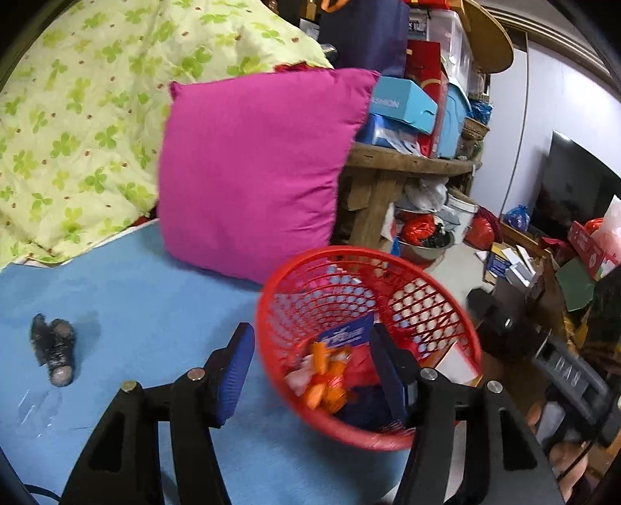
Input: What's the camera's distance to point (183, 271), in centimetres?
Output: Roughly 42.0 centimeters.
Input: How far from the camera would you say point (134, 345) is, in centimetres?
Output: Somewhere near 26.5 centimeters.
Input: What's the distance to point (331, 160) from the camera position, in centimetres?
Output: Somewhere near 29.3 centimeters.
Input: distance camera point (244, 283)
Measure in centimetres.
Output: 42.0 centimeters or so.
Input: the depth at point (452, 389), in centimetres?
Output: It's about 6.0 centimeters away.
